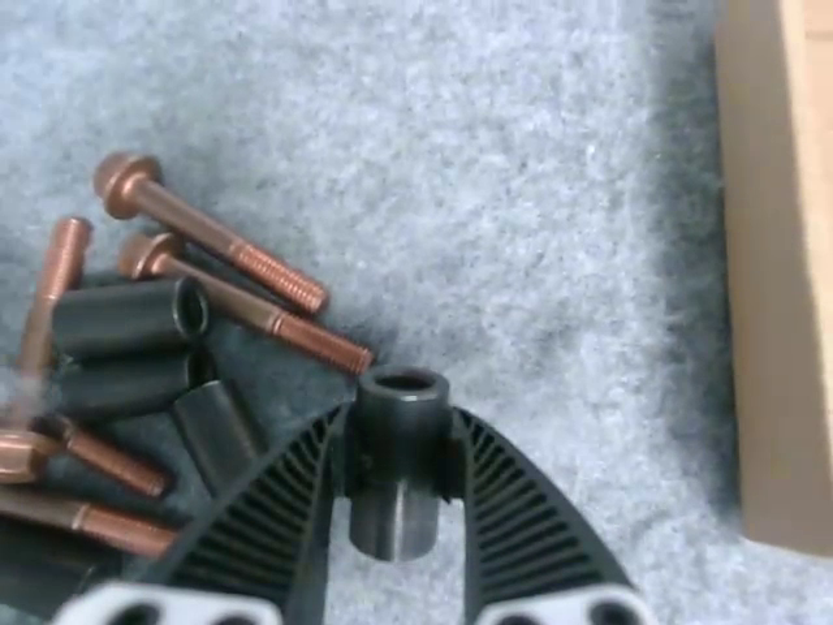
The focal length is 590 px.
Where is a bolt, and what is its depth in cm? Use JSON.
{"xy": [146, 257], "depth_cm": 15.5}
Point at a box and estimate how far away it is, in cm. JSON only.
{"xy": [773, 42], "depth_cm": 13.9}
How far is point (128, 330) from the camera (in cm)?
14.5
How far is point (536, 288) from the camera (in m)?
0.16
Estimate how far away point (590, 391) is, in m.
0.15
